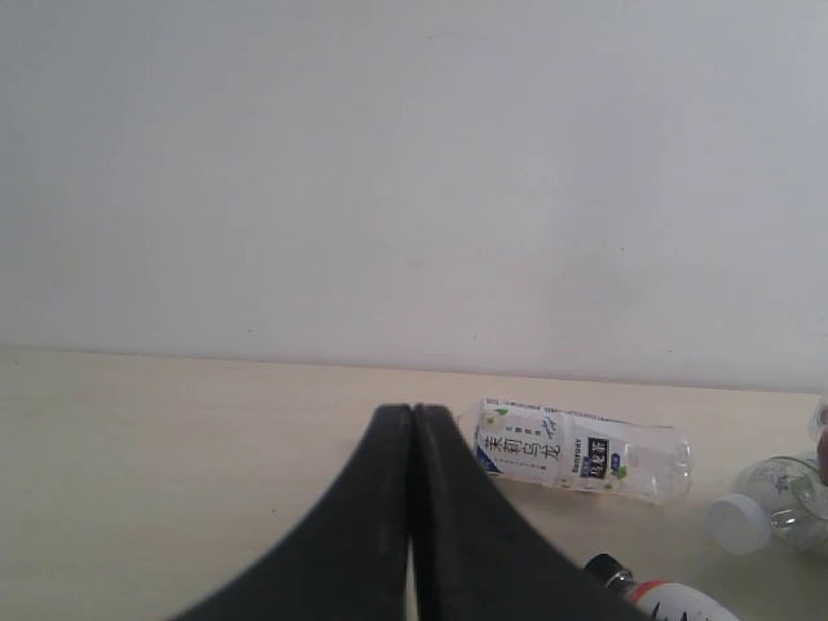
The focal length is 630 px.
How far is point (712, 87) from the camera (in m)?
0.663
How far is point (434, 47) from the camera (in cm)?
62.2
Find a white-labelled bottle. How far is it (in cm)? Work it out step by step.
Location: (545, 445)
Opposite edges: (568, 488), (581, 413)
Size in pixels = √((581 − 568)² + (488 − 413)²) = 76 px
True size ≈ 6.1 cm
Distance from the camera = focal length × true size / size in pixels = 630 × 6.1 / 76 = 50.6 cm
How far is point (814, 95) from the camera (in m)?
0.679
